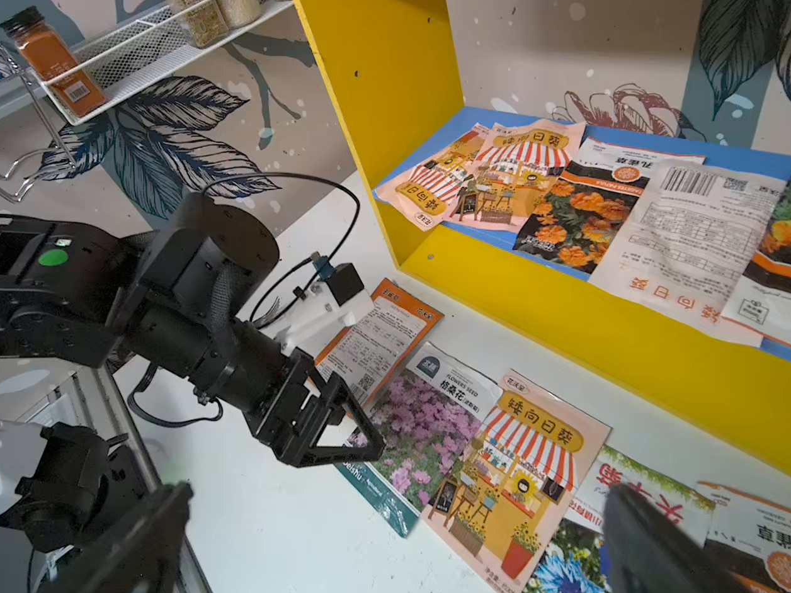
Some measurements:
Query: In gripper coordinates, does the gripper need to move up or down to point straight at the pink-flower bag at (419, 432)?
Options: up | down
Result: down
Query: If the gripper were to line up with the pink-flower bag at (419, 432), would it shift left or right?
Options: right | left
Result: right
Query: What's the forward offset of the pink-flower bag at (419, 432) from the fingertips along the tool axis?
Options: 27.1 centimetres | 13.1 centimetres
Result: 27.1 centimetres
